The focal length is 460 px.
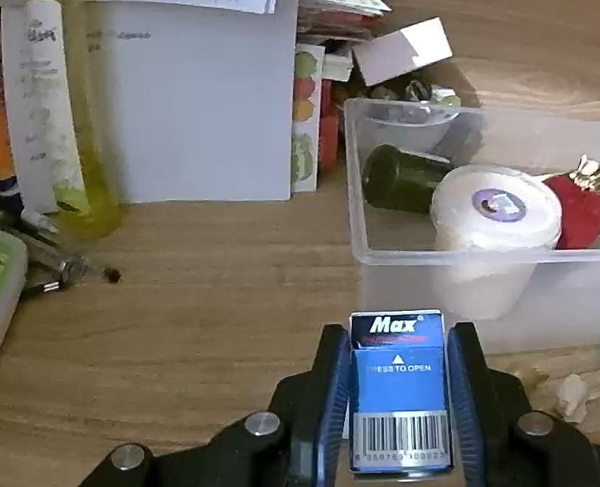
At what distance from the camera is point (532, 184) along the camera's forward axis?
0.222m

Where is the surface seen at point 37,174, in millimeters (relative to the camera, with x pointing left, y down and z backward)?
(193, -45, -287)

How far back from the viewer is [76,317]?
0.240 m

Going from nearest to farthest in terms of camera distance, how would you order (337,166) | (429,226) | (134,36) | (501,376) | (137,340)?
(501,376)
(137,340)
(134,36)
(429,226)
(337,166)

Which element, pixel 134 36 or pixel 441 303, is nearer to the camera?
pixel 441 303

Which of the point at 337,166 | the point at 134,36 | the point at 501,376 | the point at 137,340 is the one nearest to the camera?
the point at 501,376

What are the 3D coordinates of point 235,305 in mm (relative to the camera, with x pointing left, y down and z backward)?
(37, 34, -252)

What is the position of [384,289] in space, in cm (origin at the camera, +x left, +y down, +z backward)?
(-3.5, 1.9, -18.6)

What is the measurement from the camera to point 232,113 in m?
0.289

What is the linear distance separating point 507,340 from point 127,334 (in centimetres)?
20.1

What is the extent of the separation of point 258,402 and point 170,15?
0.734 ft

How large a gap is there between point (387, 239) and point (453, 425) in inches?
7.70

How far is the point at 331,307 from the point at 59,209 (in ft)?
0.638

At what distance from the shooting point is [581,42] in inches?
14.35

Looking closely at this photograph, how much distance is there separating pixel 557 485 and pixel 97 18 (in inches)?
12.31

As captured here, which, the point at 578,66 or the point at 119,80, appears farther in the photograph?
the point at 578,66

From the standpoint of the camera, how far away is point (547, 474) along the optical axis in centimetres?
6.0

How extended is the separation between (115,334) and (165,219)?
103mm

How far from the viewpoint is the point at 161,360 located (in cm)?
22.1

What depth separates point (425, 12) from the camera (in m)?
0.358

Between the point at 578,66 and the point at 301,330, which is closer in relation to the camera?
the point at 301,330

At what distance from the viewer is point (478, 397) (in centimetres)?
8.3

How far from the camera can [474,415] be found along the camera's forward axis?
0.259ft
